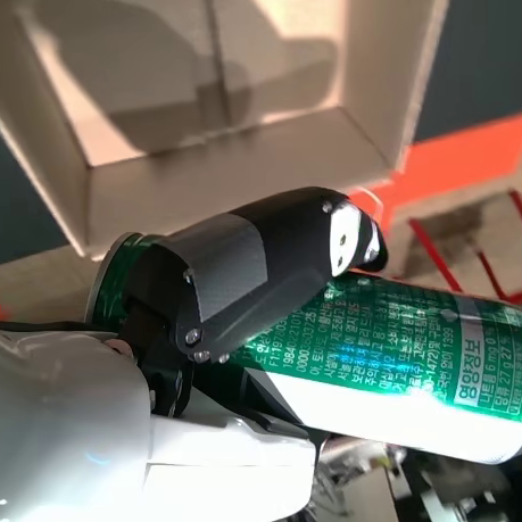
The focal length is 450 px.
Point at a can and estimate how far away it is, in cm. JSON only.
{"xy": [436, 371], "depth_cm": 12.2}
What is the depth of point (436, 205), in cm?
172.2
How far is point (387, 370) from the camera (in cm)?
12.2
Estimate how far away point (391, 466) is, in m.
1.781
